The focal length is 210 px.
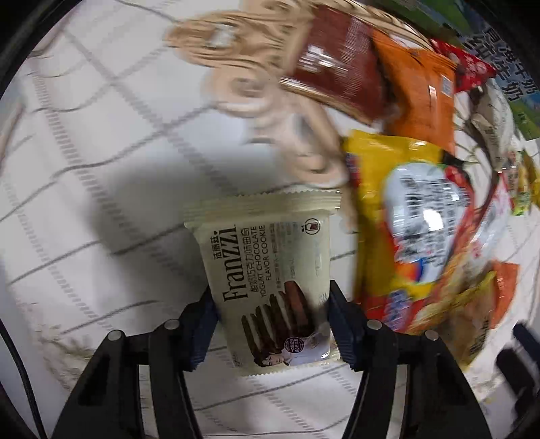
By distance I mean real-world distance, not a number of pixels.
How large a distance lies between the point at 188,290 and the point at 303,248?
2.86 inches

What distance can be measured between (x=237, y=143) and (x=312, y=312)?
0.099 m

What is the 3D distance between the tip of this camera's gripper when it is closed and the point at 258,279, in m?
0.032

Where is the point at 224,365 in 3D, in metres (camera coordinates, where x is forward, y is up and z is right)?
(0.125, -0.101, -0.034)

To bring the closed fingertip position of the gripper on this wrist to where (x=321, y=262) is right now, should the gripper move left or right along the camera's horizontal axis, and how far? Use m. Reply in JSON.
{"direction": "right", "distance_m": 0.025}

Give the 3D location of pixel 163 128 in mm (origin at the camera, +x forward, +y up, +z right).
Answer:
(96, 56, -60)

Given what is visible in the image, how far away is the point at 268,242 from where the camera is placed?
97 millimetres

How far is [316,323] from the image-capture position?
0.345 ft

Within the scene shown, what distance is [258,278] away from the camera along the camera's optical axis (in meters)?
0.101

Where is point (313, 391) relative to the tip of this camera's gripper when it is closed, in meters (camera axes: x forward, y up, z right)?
(0.004, -0.106, 0.037)

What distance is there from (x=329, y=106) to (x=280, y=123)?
34 millimetres

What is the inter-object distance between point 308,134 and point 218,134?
0.050 meters

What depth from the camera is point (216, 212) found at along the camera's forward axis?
9.3cm

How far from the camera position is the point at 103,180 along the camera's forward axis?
0.092 meters

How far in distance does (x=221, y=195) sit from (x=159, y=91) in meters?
0.077

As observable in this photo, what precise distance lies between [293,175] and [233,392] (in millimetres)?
167

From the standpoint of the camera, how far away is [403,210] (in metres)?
0.105

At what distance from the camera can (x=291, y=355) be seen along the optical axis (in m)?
0.108

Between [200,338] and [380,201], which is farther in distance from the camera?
[380,201]

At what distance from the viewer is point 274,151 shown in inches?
4.21

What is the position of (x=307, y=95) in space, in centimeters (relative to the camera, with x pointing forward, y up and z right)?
(10.3, 7.8, 2.2)

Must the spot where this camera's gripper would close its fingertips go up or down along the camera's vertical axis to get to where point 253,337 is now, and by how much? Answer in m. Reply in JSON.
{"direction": "down", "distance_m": 0.027}

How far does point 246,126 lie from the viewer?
4.05 inches
